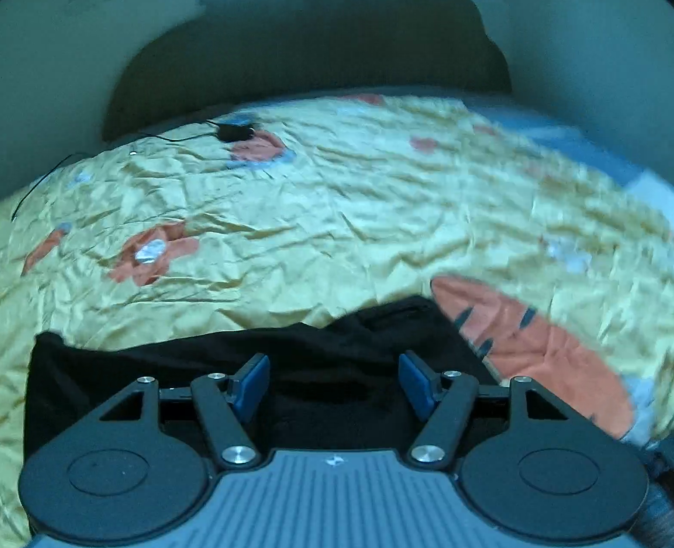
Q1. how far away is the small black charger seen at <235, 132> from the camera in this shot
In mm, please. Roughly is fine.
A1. 523

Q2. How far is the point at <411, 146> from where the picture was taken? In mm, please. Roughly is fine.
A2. 482

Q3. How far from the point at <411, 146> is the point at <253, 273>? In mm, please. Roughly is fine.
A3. 358

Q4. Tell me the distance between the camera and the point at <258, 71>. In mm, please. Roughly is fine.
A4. 939

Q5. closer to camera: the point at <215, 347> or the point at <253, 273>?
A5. point at <215, 347>

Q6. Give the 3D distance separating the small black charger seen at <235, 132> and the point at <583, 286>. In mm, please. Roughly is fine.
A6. 572

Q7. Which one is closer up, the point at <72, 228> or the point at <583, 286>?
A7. point at <583, 286>

